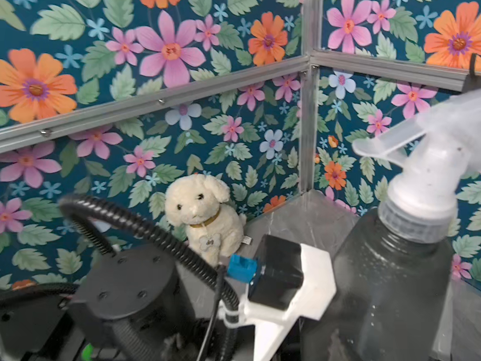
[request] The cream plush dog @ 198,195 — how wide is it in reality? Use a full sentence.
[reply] The real width of the cream plush dog @ 198,195 is roughly 0.136 meters.
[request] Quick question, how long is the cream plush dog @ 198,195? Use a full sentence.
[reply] The longest measurement of the cream plush dog @ 198,195 is around 0.226 meters.
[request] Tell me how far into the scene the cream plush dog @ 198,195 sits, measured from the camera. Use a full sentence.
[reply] The range from the camera to the cream plush dog @ 198,195 is 0.645 meters.
